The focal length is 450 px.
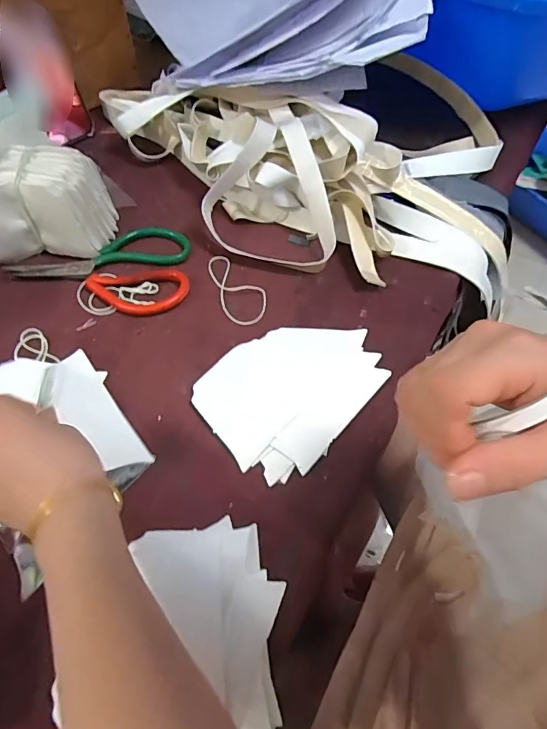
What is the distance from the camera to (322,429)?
1.242 ft

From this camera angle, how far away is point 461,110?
1.963ft

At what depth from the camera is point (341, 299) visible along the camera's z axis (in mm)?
462

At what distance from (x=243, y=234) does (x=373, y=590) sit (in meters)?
0.387

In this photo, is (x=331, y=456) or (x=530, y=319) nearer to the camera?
(x=331, y=456)

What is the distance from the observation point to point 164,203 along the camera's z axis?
534mm

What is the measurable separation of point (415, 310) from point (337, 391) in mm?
131

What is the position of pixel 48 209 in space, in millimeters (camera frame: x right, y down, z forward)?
(-217, -149, 418)

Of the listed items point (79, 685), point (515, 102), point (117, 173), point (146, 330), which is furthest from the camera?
point (515, 102)

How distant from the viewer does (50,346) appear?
16.28 inches

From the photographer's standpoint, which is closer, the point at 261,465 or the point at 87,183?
the point at 261,465

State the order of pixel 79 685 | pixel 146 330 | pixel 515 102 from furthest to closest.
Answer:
pixel 515 102 → pixel 146 330 → pixel 79 685

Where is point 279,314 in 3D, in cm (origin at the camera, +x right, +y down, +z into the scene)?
(0.5, -5.0, 44.6)

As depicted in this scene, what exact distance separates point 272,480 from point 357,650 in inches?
7.14

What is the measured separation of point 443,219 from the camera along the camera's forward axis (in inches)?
19.66

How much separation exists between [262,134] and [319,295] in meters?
0.180

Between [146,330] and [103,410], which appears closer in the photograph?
[103,410]

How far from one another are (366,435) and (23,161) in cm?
41.1

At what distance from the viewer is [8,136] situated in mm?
451

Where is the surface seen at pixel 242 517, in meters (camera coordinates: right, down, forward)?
(-0.024, 0.116, 0.344)

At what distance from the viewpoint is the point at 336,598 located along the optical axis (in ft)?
2.282

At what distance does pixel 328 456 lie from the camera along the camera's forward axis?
37.1cm

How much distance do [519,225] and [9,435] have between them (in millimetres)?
1554
